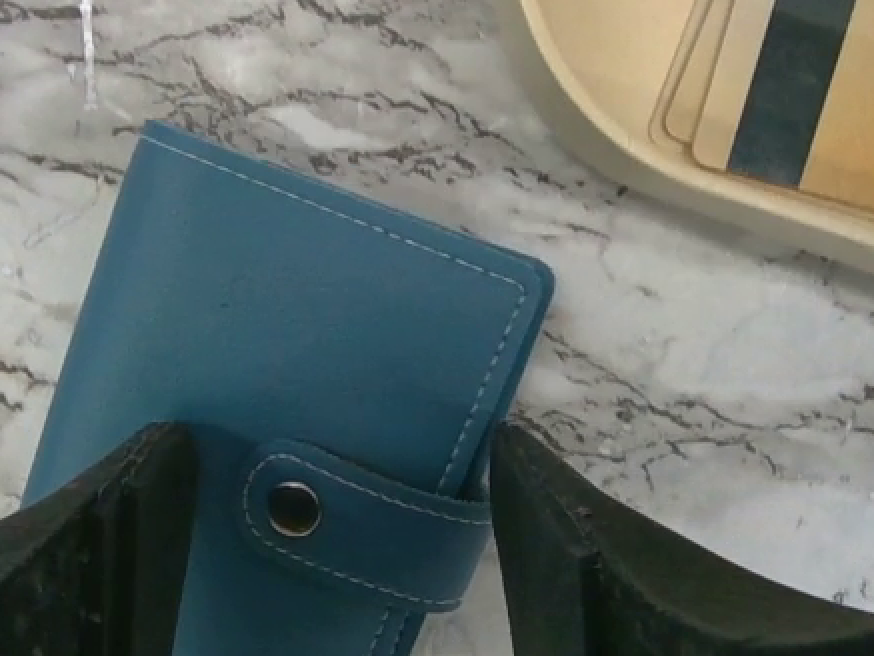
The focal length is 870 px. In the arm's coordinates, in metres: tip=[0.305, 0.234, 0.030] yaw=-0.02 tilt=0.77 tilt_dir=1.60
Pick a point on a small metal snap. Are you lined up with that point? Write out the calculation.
Small metal snap: at (297, 509)
Spot straight below the gripper: (338, 443)
Offset right in the image ≈ -0.007 m
Offset up in the image ≈ -0.010 m
Image right, in the arm's axes = (cos(yaw), sin(yaw)) = (cos(-0.02), sin(-0.02)) = (1.000, -0.020)
Image up, in the arm's axes = (-sin(yaw), cos(yaw)) = (0.020, 1.000)
Move = offset right * image right + offset up * image up = -0.007 * (1.000, -0.020) + (-0.010) * (0.020, 1.000) = (-0.007, -0.010) m
Goal = tip + move = (0.305, 0.234) + (-0.007, -0.010) = (0.298, 0.224) m
Length of the move = sqrt((-0.007)^2 + (-0.010)^2) = 0.012 m
Lined up (within 0.02 m)? 0.012 < 0.02, so yes
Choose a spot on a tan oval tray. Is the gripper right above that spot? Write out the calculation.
Tan oval tray: at (591, 19)
Spot straight below the gripper: (338, 443)
Offset right in the image ≈ 0.044 m
Offset up in the image ≈ 0.072 m
Image right, in the arm's axes = (cos(yaw), sin(yaw)) = (cos(-0.02), sin(-0.02)) = (1.000, -0.020)
Image up, in the arm's axes = (-sin(yaw), cos(yaw)) = (0.020, 1.000)
Move = offset right * image right + offset up * image up = 0.044 * (1.000, -0.020) + 0.072 * (0.020, 1.000) = (0.045, 0.071) m
Goal = tip + move = (0.305, 0.234) + (0.045, 0.071) = (0.350, 0.305) m
Length of the move = sqrt(0.045^2 + 0.071^2) = 0.084 m
Lined up (within 0.02 m)? 0.084 >= 0.02, so no
